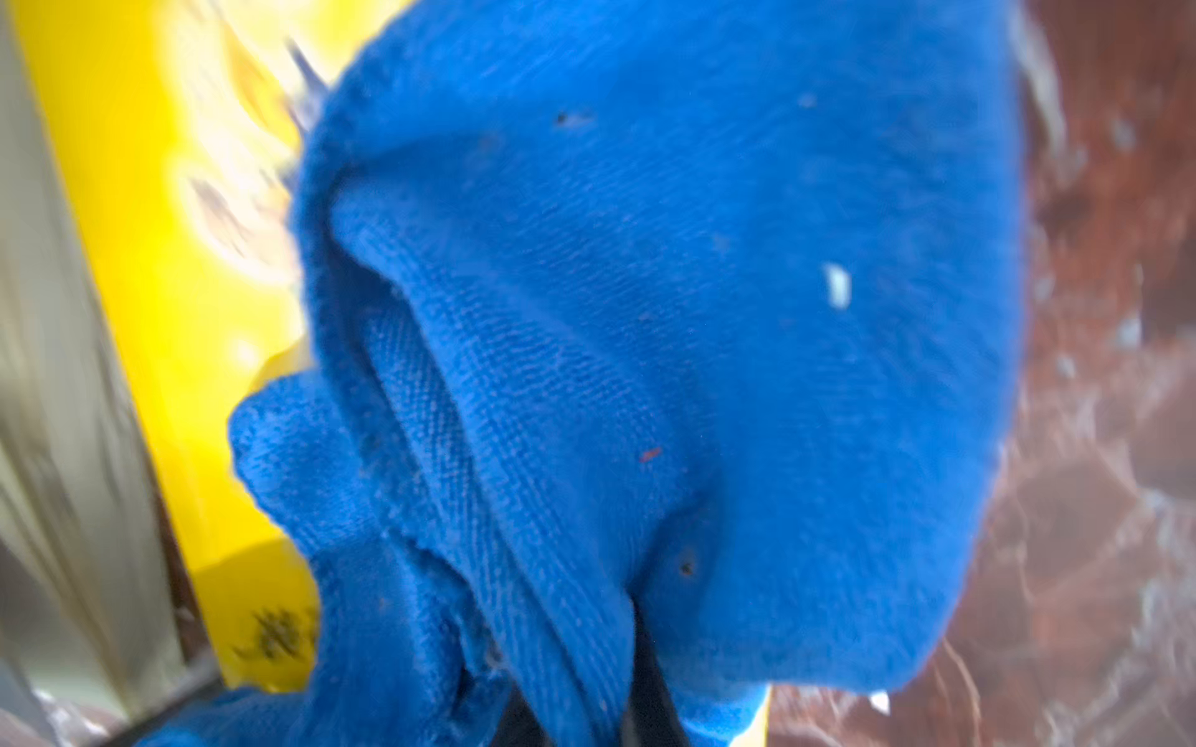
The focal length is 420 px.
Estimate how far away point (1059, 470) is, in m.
0.105
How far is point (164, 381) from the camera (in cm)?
9.3
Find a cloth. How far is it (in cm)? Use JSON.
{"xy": [647, 259], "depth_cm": 7.1}
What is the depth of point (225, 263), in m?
0.086
